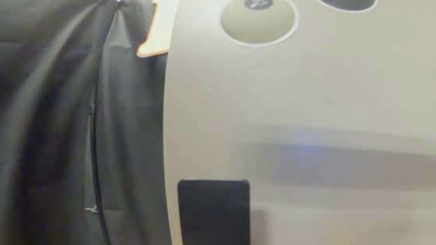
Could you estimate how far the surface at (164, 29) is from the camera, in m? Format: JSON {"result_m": 0.753}
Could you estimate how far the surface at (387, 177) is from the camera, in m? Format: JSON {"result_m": 0.119}
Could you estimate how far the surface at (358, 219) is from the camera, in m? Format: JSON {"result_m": 0.120}
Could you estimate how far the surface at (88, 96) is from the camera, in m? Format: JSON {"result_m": 0.786}
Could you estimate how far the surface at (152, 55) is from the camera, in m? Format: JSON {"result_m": 0.749}
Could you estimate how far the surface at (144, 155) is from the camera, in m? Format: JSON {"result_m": 0.706}
